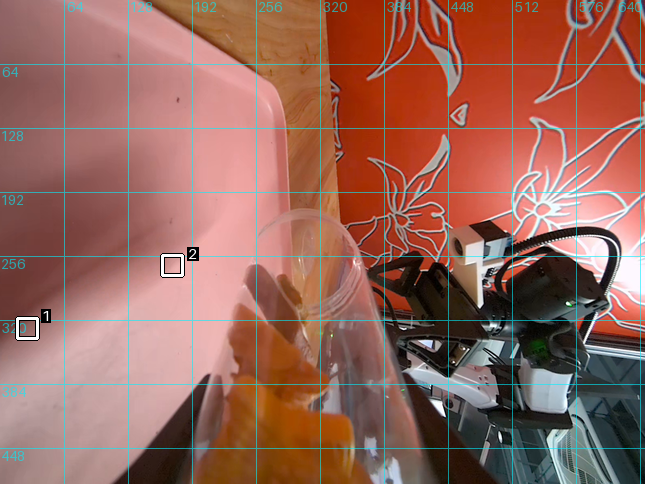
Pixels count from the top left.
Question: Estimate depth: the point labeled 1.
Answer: It's 3.2 in away.

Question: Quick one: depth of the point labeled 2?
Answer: That's 5.6 in.

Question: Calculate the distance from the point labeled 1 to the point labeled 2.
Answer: Roughly 2.5 in.

